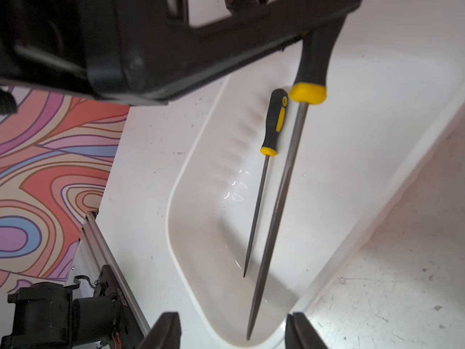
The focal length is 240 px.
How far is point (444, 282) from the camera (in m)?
0.147
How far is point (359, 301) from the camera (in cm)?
17.5
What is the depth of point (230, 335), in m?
0.176
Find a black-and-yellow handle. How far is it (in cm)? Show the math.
Location: (278, 98)
Edge pixels: (267, 155), (281, 89)
Apparent size = √((281 − 267)² + (155 − 89)²) = 67 px
Actual size ≈ 6.4 cm
Distance = focal length × actual size / apparent size = 240 × 6.4 / 67 = 22.9 cm
